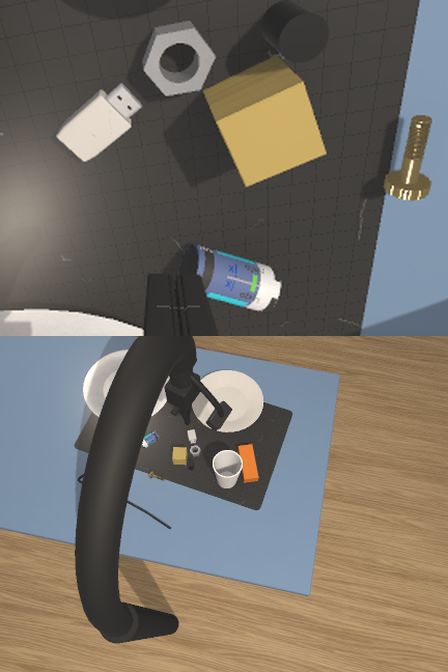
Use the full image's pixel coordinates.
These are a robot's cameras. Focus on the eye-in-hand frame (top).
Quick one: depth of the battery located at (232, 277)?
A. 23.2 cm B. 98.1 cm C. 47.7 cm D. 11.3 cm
A
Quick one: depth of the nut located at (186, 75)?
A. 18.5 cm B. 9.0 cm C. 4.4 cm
A
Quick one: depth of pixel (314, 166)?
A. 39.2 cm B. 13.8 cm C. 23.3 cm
C
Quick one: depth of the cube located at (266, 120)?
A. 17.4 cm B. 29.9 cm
A
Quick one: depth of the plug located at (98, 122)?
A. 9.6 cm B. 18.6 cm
B
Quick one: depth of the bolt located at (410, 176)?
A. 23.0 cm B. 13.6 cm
A
